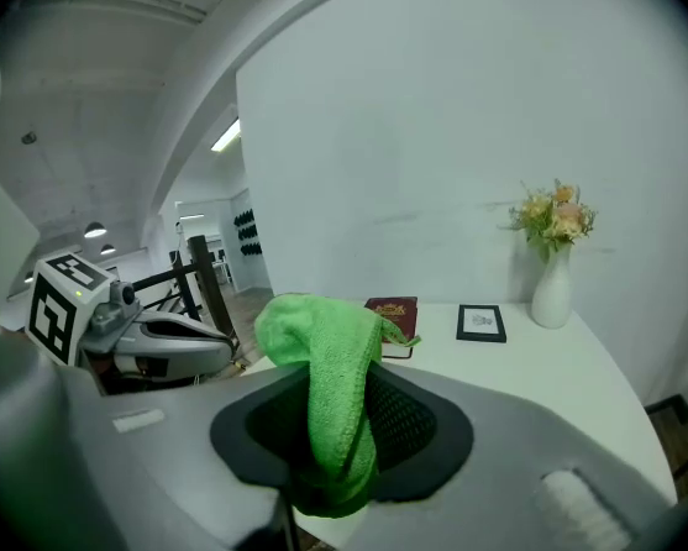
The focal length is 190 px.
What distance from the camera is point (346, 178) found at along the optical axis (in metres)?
0.589

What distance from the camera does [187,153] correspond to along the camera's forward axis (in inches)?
52.96

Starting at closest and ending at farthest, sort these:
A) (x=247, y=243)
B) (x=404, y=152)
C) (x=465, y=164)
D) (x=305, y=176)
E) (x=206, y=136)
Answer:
(x=465, y=164) < (x=404, y=152) < (x=305, y=176) < (x=206, y=136) < (x=247, y=243)

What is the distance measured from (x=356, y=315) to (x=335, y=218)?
23.55 inches

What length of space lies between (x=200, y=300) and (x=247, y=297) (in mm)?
1050

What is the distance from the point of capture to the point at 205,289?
1.665 metres

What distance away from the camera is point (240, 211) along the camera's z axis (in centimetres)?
410.4

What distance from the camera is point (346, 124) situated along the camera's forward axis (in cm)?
52.2

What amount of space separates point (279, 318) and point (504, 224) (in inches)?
22.61

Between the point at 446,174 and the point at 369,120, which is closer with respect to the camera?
the point at 446,174

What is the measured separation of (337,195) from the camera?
0.626 metres

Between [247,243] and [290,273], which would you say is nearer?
[290,273]

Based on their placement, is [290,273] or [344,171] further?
[290,273]

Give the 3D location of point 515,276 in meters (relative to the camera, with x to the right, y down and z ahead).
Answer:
(0.483, 0.004, 0.415)

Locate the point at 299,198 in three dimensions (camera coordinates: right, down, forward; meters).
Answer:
(-0.181, -0.313, 0.712)

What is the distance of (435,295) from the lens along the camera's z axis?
556 millimetres

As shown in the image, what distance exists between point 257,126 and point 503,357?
1.228 m

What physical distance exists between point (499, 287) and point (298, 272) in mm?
765

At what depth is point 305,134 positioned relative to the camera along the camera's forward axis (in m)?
0.606

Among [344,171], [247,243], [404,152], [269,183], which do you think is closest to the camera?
[404,152]

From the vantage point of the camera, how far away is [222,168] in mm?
3812

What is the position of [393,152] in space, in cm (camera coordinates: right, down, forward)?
(14.8, -36.9, 48.8)

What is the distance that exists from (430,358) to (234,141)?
4926 mm
